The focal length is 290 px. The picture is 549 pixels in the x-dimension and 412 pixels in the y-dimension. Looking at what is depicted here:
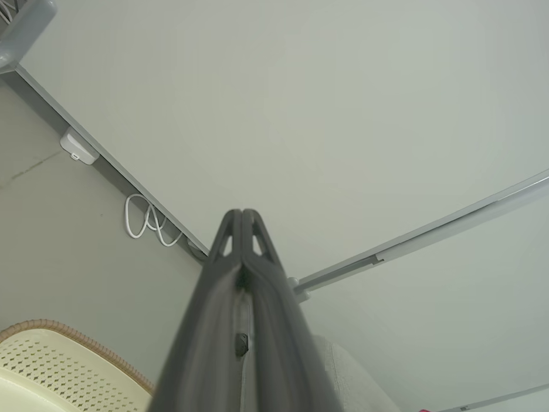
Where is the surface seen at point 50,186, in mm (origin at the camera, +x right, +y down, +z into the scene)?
(-507, -43, 600)

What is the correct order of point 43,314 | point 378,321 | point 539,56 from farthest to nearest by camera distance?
point 378,321 > point 539,56 > point 43,314

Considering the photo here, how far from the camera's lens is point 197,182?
2.494 ft

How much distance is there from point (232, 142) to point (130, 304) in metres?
0.453

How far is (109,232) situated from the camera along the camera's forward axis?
688 millimetres

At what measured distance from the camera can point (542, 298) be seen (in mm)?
1005

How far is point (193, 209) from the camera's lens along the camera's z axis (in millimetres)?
808

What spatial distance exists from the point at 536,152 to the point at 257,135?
68.5 cm

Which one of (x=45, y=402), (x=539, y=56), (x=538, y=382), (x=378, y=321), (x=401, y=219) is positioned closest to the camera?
(x=45, y=402)

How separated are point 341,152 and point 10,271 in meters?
0.727

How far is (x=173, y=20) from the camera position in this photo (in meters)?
0.552

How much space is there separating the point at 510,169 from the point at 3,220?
3.747 ft

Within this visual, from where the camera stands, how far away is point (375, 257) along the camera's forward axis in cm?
92.1

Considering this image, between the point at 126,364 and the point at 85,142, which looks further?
the point at 85,142

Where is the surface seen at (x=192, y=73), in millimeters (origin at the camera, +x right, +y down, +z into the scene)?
(-179, -292, 610)

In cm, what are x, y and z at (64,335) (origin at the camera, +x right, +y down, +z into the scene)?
(-28.3, 17.7, 36.3)

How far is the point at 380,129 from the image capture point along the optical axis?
693 millimetres

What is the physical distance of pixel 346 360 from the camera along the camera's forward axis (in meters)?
0.682

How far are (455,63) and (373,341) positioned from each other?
982mm

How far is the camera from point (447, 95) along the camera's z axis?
25.71 inches

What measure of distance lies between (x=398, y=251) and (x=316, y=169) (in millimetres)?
387

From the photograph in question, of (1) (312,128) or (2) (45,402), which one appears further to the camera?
(1) (312,128)
